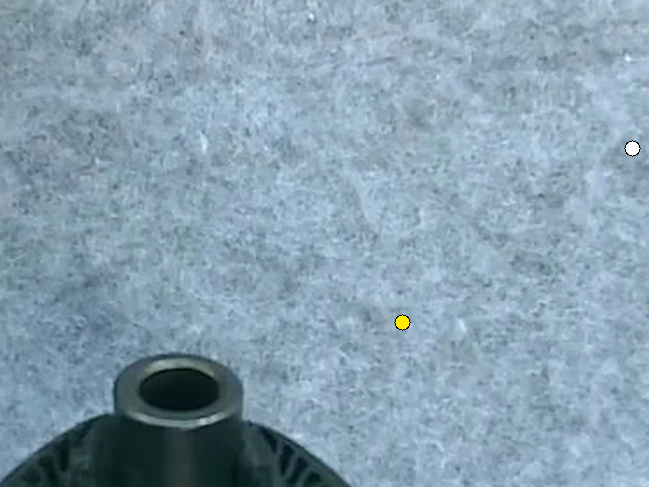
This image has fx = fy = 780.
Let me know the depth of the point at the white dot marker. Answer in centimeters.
14.8
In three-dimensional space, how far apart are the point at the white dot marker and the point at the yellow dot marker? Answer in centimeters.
5.2
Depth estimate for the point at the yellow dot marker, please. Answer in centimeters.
14.1
